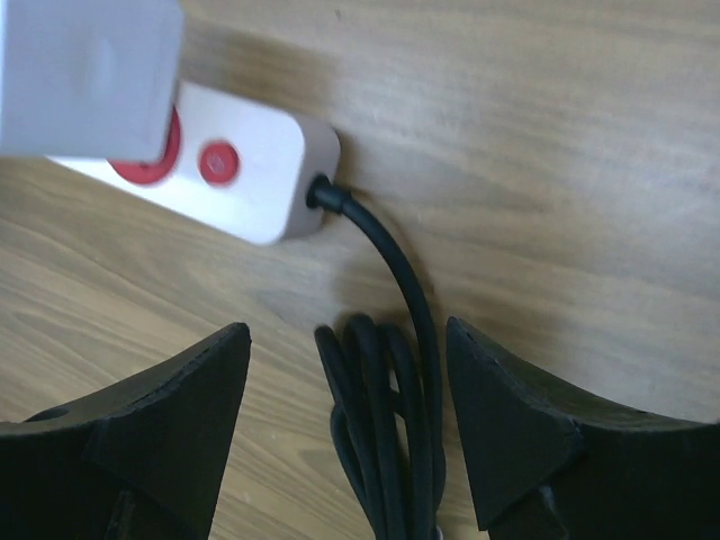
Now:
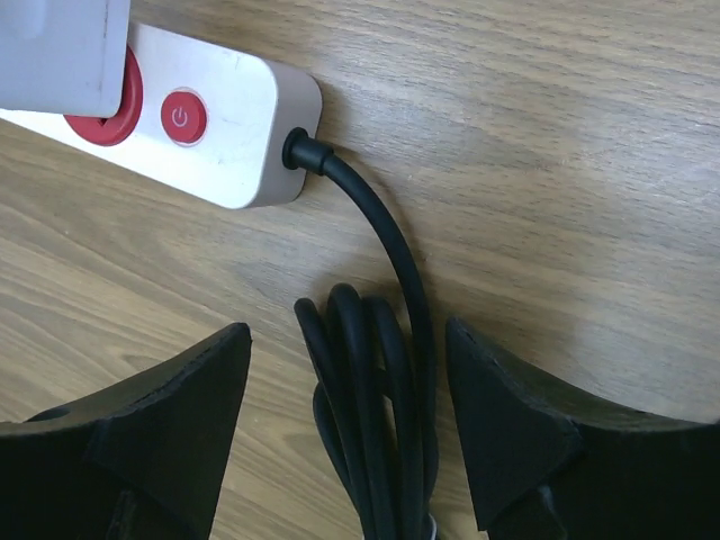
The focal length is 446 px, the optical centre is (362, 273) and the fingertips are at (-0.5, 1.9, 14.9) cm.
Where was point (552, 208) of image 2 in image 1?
[547, 246]
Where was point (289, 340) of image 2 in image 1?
[306, 362]
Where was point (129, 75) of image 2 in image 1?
[171, 127]
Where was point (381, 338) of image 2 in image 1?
[395, 362]
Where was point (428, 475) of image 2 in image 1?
[436, 488]
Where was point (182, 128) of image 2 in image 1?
[217, 173]
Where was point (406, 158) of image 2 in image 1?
[415, 200]
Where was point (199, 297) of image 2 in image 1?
[222, 321]
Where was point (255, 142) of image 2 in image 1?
[283, 186]
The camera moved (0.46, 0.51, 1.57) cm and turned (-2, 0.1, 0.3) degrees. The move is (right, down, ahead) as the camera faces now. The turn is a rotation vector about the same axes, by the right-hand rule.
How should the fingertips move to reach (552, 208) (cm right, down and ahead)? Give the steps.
Match in image 1: (547, 246)
Lens distortion: small
With the camera's turn undone = (547, 246) rotated by (2, -0.1, -0.3) degrees = (546, 229)
Parallax in y = 229 - 208 = 21 px
Pixels from centre = 229 - 273 = -44 px
Depth = (focal length * move down - pixels from centre * move ahead) / parallax = (446 * 0.51 - (-44) * 1.57) / 21 = (227.46 - (-69.08)) / 21 = 296.54 / 21 = 14.1 cm
Right of the camera = (x - centre x) * depth / focal length = (552 - 362) * 14.1 / 446 = 6.0 cm
Down from the camera = (y - centre y) * depth / focal length = (208 - 273) * 14.1 / 446 = -2.1 cm
From the fingertips = (right, down, depth) - fingertips = (6.0, -2.1, 14.1) - (-0.5, 1.9, 14.9) = (6.5, -4.0, -0.8) cm
Would closing now pinch that exact spot? no
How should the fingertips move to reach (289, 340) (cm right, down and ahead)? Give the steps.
Match in image 1: (306, 362)
Lens distortion: small
With the camera's turn undone = (306, 362) rotated by (2, -0.1, -0.3) degrees = (306, 346)
Parallax in x = 306 - 289 = 17 px
Pixels from centre = 306 - 362 = -56 px
Depth = (focal length * move right - pixels from centre * move ahead) / parallax = (446 * 0.46 - (-56) * 1.57) / 17 = (205.16 - (-87.92)) / 17 = 293.08 / 17 = 17.2 cm
Right of the camera = (x - centre x) * depth / focal length = (289 - 362) * 17.2 / 446 = -2.8 cm
Down from the camera = (y - centre y) * depth / focal length = (340 - 273) * 17.2 / 446 = 2.6 cm
From the fingertips = (right, down, depth) - fingertips = (-2.8, 2.6, 17.2) - (-0.5, 1.9, 14.9) = (-2.3, 0.7, 2.3) cm
Would closing now pinch that exact spot? no
